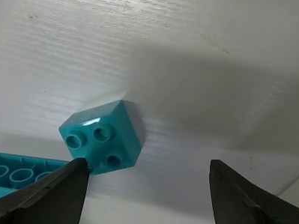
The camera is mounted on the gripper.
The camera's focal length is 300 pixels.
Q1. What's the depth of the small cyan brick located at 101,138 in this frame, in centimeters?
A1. 14.4

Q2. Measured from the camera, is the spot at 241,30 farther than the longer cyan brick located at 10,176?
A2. no

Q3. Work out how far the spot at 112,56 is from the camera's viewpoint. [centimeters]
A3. 15.1

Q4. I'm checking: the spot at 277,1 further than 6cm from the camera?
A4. yes

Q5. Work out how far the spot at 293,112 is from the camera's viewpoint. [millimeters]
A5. 145

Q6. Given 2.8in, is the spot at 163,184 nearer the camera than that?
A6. no

